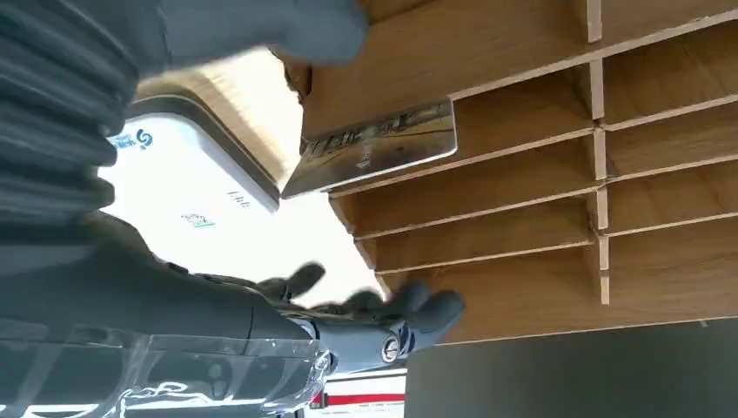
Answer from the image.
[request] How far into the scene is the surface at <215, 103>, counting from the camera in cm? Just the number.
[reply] 23.8
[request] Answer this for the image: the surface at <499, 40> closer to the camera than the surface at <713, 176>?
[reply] Yes.
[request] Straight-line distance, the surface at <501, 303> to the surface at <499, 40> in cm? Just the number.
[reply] 14.0
